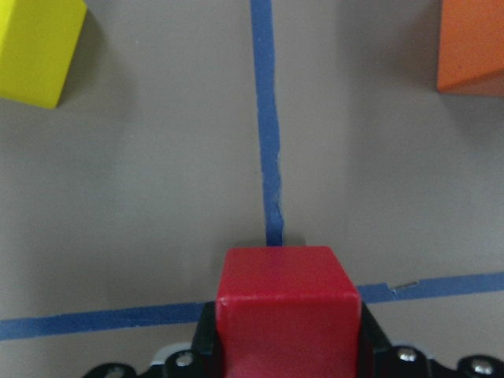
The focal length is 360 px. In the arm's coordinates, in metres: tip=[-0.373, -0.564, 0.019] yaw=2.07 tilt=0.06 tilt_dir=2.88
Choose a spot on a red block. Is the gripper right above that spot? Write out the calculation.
Red block: pixel (288, 303)
Going straight down, the gripper lands at: (282, 320)
Error right in the picture ≈ -0.001 m
Error up in the picture ≈ 0.021 m
Picture right, in the arm's axes = (cos(yaw), sin(yaw)) = (cos(2.07), sin(2.07)) = (-0.479, 0.878)
Picture up, in the arm's axes = (-sin(yaw), cos(yaw)) = (-0.878, -0.479)
Move = error right × picture right + error up × picture up = -0.001 × (-0.479, 0.878) + 0.021 × (-0.878, -0.479) = (-0.018, -0.011) m
New position = tip + move = (-0.373, -0.564) + (-0.018, -0.011) = (-0.391, -0.575) m
Length of the move = √((-0.018)² + (-0.011)²) = 0.021 m
Lined up (within 0.02 m)? 0.021 ≥ 0.02, so no
